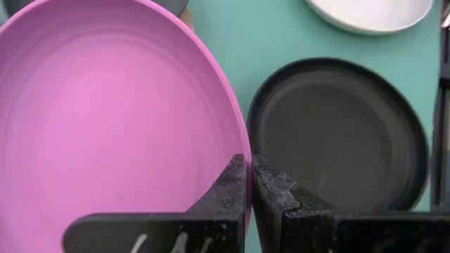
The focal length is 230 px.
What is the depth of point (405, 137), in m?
0.254
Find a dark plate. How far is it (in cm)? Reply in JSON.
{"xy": [335, 127], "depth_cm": 26.5}
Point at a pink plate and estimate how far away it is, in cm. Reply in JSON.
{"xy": [124, 133], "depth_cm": 13.9}
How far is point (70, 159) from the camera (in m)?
0.145
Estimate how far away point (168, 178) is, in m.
0.133
